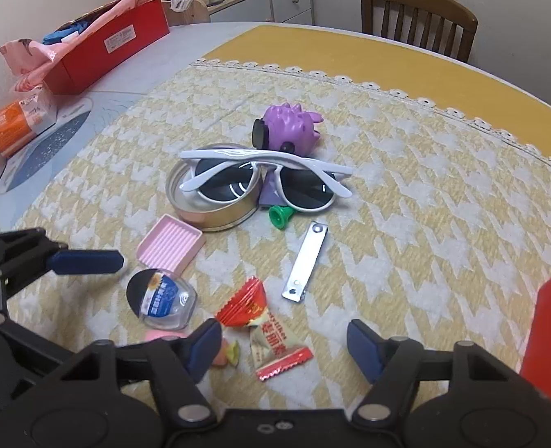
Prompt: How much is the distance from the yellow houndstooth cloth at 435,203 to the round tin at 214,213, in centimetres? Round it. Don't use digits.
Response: Seventeen centimetres.

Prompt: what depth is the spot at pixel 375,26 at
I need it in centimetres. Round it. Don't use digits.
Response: Ninety-four centimetres.

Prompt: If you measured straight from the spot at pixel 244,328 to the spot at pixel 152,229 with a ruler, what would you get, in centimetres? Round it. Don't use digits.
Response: Eleven centimetres.

